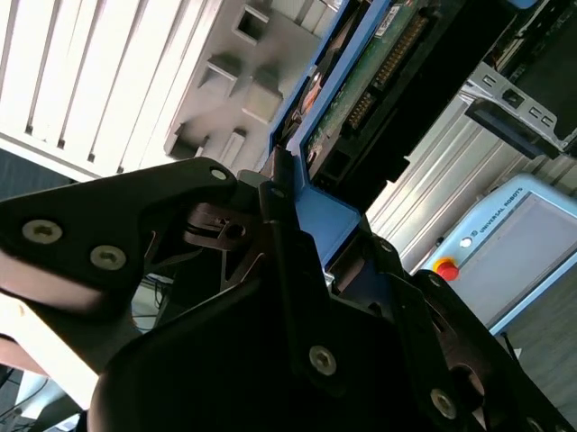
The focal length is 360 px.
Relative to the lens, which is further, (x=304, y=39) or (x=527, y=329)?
(x=527, y=329)

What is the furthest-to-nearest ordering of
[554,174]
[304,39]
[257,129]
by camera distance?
[554,174] → [257,129] → [304,39]

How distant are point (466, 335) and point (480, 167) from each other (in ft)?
1.545

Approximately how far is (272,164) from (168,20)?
34.5 centimetres

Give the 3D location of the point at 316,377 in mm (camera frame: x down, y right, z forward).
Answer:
(29, 5, 63)

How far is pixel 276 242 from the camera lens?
90mm

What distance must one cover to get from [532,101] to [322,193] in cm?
26.0

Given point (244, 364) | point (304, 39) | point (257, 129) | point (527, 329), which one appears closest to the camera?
point (244, 364)

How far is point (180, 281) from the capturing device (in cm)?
132.4

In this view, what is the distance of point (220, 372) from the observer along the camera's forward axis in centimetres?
6.2

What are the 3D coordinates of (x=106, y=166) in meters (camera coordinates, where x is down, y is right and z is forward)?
(-0.064, -0.247, 0.485)

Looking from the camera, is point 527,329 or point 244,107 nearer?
point 244,107

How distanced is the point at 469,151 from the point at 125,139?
0.465m

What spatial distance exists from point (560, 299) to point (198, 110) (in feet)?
6.927

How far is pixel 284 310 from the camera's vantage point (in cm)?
7.3

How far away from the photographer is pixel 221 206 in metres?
0.104

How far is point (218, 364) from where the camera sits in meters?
0.063

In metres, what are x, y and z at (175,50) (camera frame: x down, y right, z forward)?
(-0.192, -0.132, 0.416)

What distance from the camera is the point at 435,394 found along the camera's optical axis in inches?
2.83

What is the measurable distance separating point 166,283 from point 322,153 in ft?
4.359

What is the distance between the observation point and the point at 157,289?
4.581 ft

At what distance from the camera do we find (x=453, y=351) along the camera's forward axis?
0.104 m
